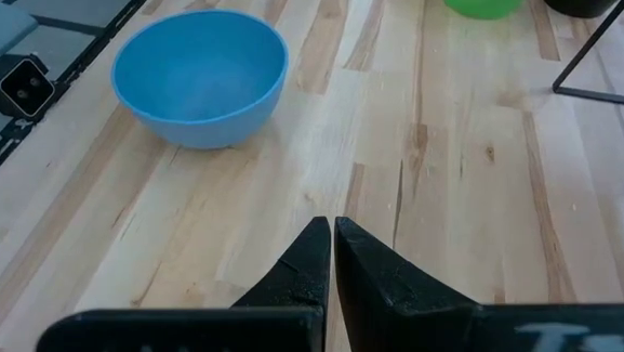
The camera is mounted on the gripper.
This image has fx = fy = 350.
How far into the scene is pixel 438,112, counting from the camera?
0.375 metres
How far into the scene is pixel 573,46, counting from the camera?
0.449 metres
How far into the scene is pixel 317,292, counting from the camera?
0.063 metres
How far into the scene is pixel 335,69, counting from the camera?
0.409 metres
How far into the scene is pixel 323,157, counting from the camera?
0.336 metres
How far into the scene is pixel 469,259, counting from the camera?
0.282 metres
